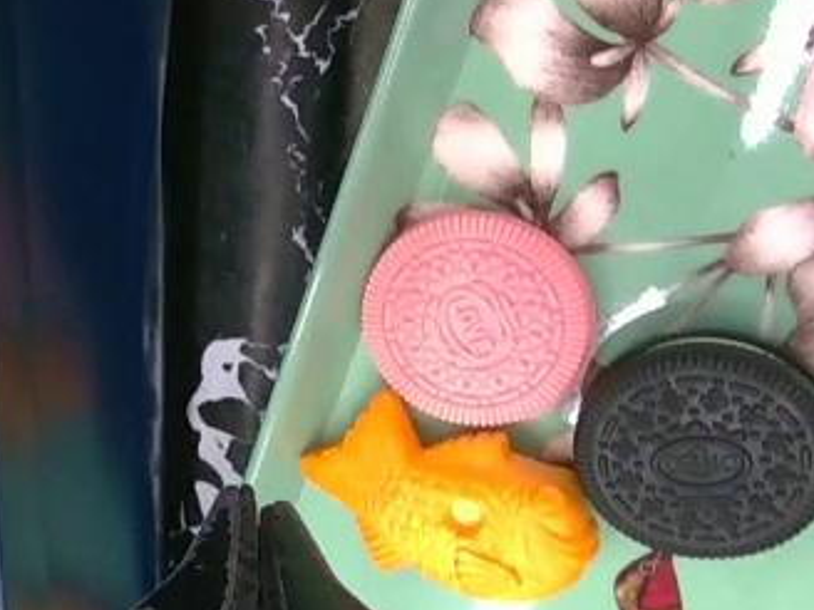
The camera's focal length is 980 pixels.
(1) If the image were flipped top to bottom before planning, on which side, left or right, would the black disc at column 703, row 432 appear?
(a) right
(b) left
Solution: a
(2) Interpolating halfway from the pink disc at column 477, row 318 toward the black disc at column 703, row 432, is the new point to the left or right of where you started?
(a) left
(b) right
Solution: b
